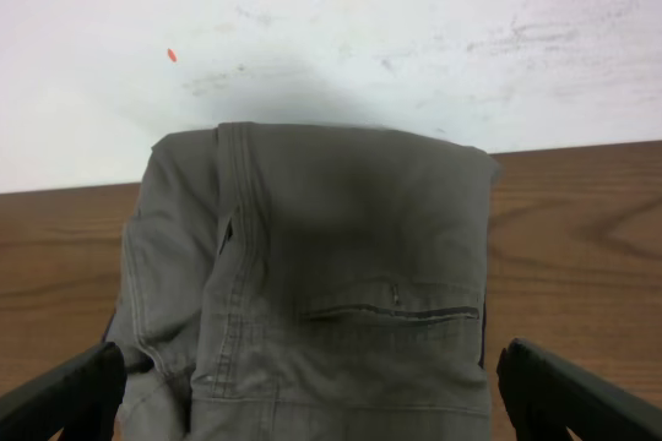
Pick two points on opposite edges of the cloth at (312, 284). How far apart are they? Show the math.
Real size: about 25.0 cm
Endpoints: (123, 279), (485, 289)
Apparent size = sqrt((485 - 123)^2 + (289 - 279)^2) = 362 px
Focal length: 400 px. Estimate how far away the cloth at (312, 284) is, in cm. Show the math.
Depth = focal length * real size / apparent size = 400 * 25.0 / 362 = 27.6 cm
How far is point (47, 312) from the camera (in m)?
0.419
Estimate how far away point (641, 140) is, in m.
0.414
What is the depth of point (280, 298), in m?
0.293
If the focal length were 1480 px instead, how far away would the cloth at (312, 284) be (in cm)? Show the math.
Depth = focal length * real size / apparent size = 1480 * 25.0 / 362 = 102.2 cm
